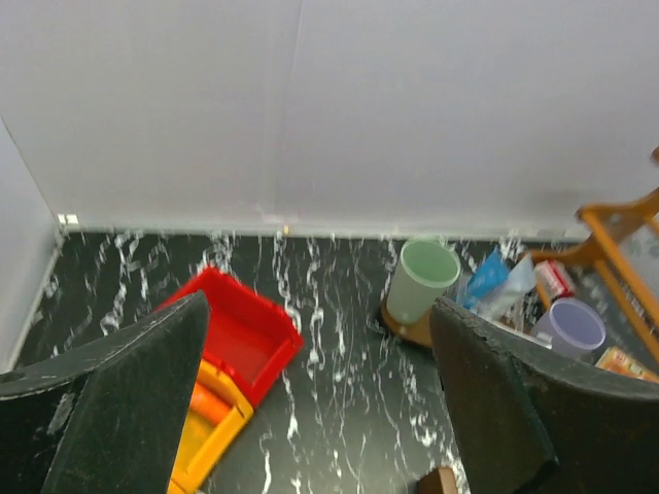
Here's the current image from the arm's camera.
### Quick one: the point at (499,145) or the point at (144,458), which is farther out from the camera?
The point at (499,145).

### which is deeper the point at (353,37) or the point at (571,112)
The farther one is the point at (571,112).

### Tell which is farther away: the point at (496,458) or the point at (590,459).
The point at (496,458) is the farther one.

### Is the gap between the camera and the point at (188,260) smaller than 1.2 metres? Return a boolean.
True

